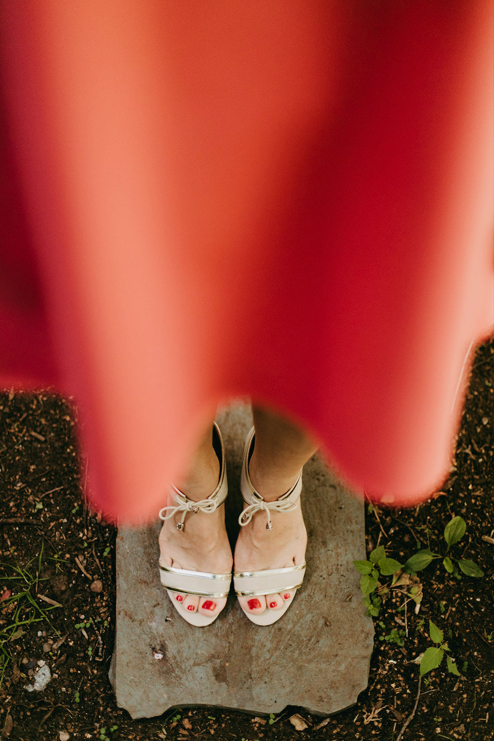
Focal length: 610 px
I'm curious how long the white strappy sandal at (x=184, y=575) is. Answer: I'd guess 0.233 m.
The stone slab: how wide? Answer: Roughly 0.331 m.
Width across the small plant sprout at (x=447, y=560), please. Answer: Approximately 0.084 m.
In the actual world, the stone slab at (x=234, y=643) is how far from the white strappy sandal at (x=184, y=575)? Answer: Roughly 0.099 m.
